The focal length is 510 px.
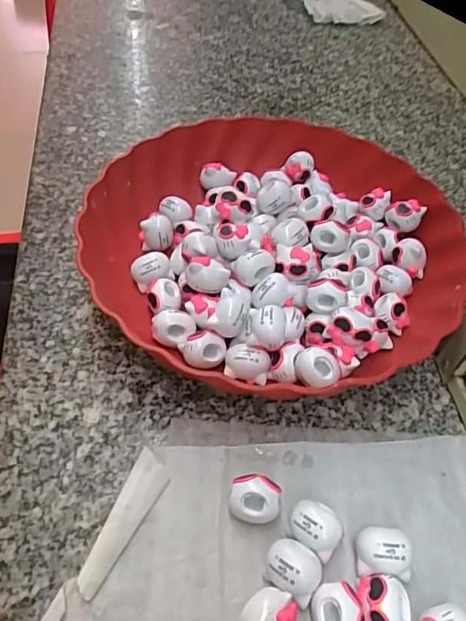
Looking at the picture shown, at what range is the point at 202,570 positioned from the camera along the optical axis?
0.235 metres

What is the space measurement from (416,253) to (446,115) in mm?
270

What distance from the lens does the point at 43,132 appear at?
0.462 meters

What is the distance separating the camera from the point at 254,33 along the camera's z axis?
0.638 meters

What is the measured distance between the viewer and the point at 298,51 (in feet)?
2.012

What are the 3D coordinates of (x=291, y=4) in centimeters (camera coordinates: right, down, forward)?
(8.0, -42.2, 70.6)

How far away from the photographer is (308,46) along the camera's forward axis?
62.3cm

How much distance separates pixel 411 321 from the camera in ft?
1.083

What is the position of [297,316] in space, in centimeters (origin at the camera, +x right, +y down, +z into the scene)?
(3.9, 0.3, 30.8)

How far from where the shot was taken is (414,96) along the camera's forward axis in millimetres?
554

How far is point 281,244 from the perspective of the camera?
1.082 ft

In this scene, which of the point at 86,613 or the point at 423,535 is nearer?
the point at 86,613

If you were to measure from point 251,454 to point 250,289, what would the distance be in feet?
0.334

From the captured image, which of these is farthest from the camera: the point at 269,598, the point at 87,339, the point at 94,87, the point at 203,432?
the point at 94,87

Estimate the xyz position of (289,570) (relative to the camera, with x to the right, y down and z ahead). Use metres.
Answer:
(0.025, 0.113, 0.219)

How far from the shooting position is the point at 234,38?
625 millimetres

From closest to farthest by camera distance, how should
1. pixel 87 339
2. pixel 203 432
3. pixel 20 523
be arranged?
pixel 20 523
pixel 203 432
pixel 87 339

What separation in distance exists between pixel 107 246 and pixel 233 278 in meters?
0.089

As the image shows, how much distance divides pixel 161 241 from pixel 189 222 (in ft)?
0.080

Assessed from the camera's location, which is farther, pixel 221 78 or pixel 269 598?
pixel 221 78

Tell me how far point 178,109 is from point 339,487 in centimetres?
40.0

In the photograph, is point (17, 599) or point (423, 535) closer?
point (17, 599)

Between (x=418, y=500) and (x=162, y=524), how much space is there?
0.433ft
